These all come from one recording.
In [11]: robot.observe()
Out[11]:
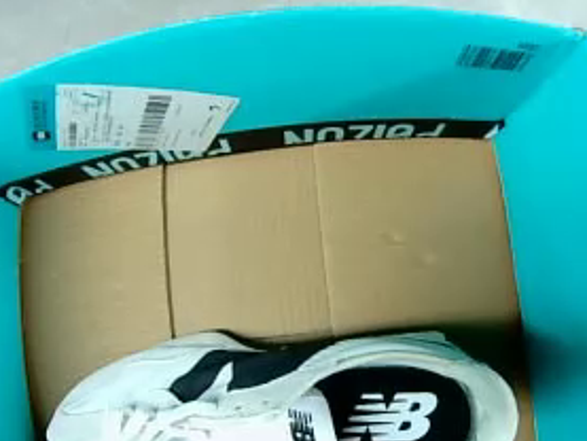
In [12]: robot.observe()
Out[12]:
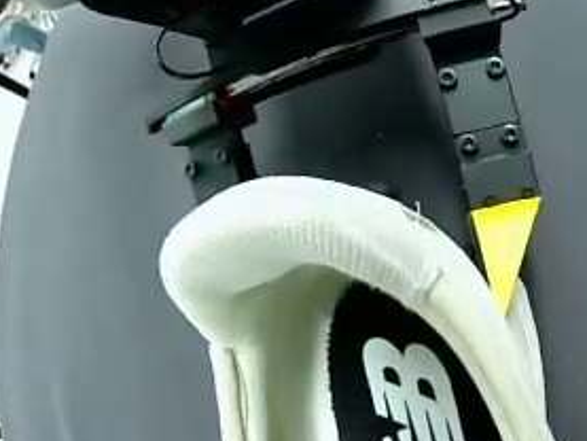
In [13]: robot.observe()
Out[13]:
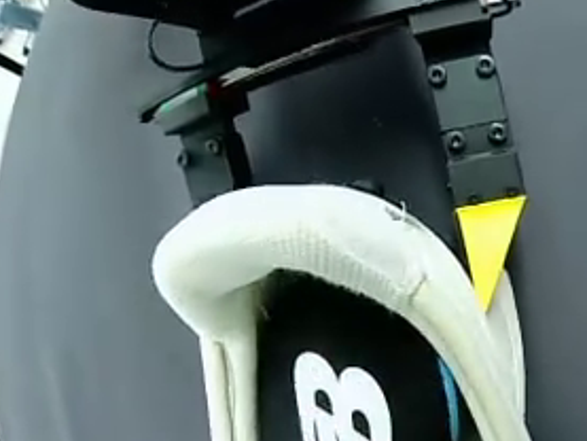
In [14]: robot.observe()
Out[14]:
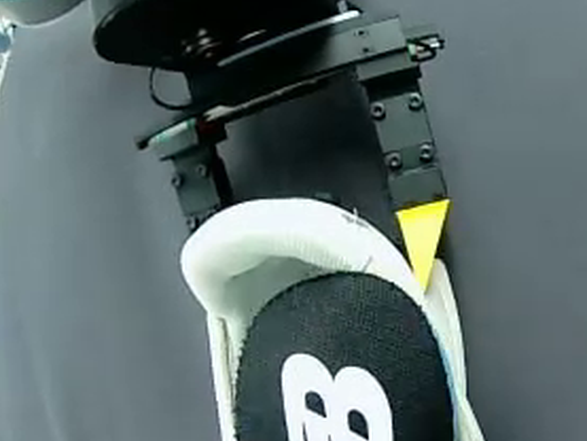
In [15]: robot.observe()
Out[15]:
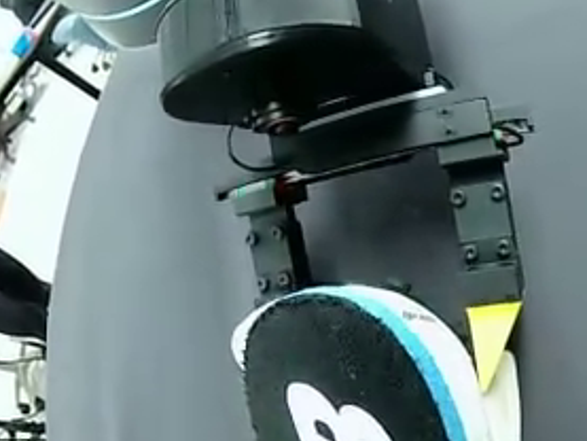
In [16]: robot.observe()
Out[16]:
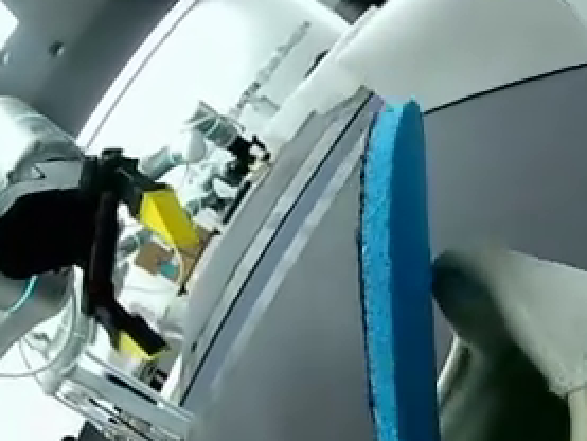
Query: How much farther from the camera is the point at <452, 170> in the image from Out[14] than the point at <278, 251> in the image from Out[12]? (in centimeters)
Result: 13.9 cm.
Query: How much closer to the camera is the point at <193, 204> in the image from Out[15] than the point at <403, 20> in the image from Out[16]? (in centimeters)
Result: 10.6 cm.
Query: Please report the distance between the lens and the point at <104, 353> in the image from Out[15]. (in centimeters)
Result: 33.3 cm.
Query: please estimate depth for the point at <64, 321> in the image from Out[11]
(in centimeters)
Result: 31.2 cm.
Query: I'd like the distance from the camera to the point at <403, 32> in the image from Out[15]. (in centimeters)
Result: 13.5 cm.
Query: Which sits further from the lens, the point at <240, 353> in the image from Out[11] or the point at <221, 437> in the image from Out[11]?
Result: The point at <240, 353> in the image from Out[11].
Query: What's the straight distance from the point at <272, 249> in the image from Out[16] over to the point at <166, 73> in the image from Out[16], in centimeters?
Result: 404.1 cm.
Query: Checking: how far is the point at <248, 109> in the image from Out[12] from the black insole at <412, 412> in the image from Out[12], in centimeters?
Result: 12.1 cm.
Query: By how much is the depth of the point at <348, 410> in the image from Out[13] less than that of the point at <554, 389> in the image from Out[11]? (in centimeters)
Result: 13.9 cm.
